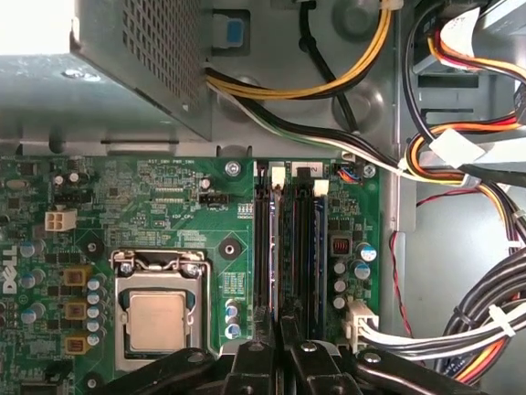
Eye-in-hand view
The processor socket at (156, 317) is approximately 3.1cm in width.
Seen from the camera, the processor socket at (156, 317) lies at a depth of 19.0cm.
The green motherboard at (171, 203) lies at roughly 19.6cm from the camera.
